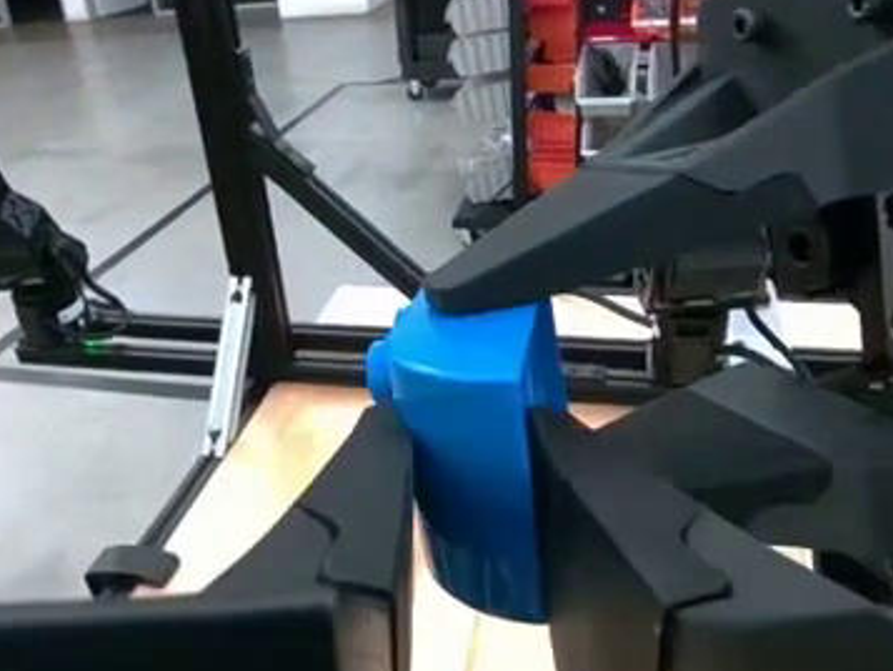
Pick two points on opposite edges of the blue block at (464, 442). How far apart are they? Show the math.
Actual size ≈ 3.5 cm
Edges: (458, 599), (470, 316)
Apparent size = √((470 - 458)² + (599 - 316)²) = 283 px
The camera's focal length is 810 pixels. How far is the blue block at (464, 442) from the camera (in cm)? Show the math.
Distance from the camera = focal length · actual size / apparent size = 810 · 3.5 / 283 = 10.0 cm
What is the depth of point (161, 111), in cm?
471.4
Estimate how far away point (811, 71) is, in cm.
12.0
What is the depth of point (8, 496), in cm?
194.6
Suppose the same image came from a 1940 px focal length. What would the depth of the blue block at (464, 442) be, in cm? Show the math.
Distance from the camera = focal length · actual size / apparent size = 1940 · 3.5 / 283 = 24.0 cm
